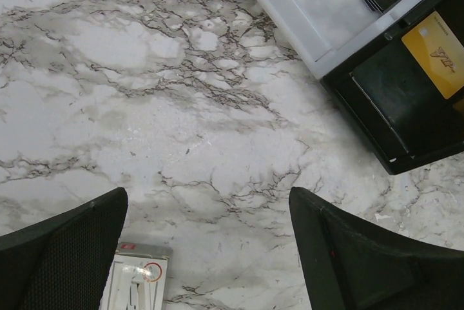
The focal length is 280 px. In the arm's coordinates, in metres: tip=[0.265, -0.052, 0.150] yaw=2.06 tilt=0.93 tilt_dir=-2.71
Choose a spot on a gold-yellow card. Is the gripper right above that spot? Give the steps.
Gold-yellow card: at (438, 51)
Going straight down, the gripper lands at: (203, 184)
Offset right in the image ≈ 0.260 m
Offset up in the image ≈ 0.145 m
Image right, in the arm's axes = (cos(yaw), sin(yaw)) = (cos(2.06), sin(2.06)) = (-0.470, 0.883)
Image up, in the arm's axes = (-sin(yaw), cos(yaw)) = (-0.883, -0.470)
Move = offset right · image right + offset up · image up = 0.260 · (-0.470, 0.883) + 0.145 · (-0.883, -0.470) = (-0.250, 0.161) m
Target = tip + move = (0.265, -0.052) + (-0.250, 0.161) = (0.015, 0.109) m
Length of the move = √((-0.250)² + 0.161²) = 0.297 m
Lined up (within 0.02 m)? 0.297 ≥ 0.02, so no
